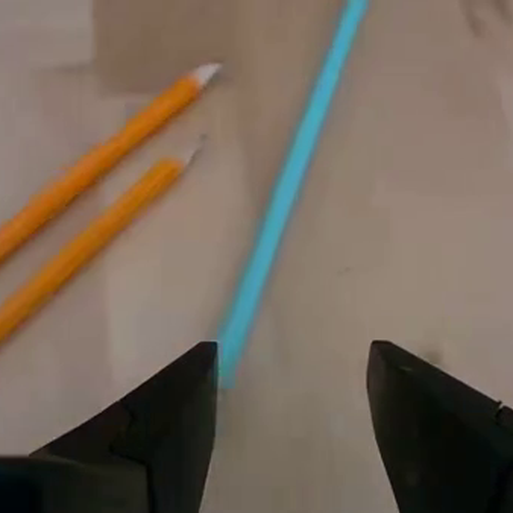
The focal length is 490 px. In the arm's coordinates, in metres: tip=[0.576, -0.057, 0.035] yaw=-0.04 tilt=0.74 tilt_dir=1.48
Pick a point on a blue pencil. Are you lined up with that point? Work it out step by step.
Blue pencil: pixel (236, 331)
Where the gripper would land, going straight down: (284, 386)
Gap right in the image ≈ -0.014 m
Gap up in the image ≈ 0.014 m
Image right, in the arm's axes = (cos(yaw), sin(yaw)) = (cos(-0.04), sin(-0.04)) = (0.999, -0.040)
Image up, in the arm's axes = (-sin(yaw), cos(yaw)) = (0.040, 0.999)
Move = gap right × image right + gap up × image up = -0.014 × (0.999, -0.040) + 0.014 × (0.040, 0.999) = (-0.013, 0.015) m
Target = tip + move = (0.576, -0.057) + (-0.013, 0.015) = (0.563, -0.042) m
Distance to move = √((-0.013)² + 0.015²) = 0.01985 m
Lined up (within 0.02 m)? 0.01985 < 0.02, so yes
